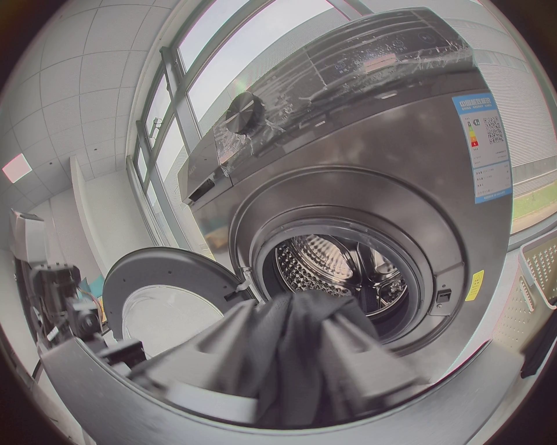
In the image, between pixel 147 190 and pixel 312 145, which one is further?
pixel 147 190

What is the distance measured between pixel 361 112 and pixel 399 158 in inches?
2.30

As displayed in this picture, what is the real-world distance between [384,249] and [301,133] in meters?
0.170

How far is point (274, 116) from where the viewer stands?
0.512ft

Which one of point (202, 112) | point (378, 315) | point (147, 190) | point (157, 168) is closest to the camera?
point (378, 315)

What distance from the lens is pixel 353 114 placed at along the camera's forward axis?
0.120 m

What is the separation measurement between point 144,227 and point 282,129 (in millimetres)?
3661

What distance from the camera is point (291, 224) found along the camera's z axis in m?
0.223

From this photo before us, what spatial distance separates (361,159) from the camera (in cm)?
13.7

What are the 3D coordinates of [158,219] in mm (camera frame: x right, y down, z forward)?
(-2533, -53, 2629)

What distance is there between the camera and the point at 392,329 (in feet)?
0.656

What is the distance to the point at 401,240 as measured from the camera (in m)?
0.152

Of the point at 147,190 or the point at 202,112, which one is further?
the point at 147,190

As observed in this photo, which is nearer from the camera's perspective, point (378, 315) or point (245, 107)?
point (245, 107)

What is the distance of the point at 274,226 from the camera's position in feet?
0.805

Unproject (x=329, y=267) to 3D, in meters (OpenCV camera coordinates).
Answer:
(0.189, 0.171, 0.540)

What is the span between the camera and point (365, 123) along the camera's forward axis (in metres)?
0.119

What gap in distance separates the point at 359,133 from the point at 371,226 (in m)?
0.107

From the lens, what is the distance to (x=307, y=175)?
17.7 cm

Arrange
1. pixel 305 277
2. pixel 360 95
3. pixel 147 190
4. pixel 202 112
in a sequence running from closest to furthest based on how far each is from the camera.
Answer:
pixel 360 95
pixel 305 277
pixel 202 112
pixel 147 190

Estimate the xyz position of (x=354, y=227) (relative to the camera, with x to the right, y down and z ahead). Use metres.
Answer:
(0.092, 0.006, 0.175)

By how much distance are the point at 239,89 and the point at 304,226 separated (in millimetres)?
1168

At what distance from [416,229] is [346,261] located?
41.4 cm
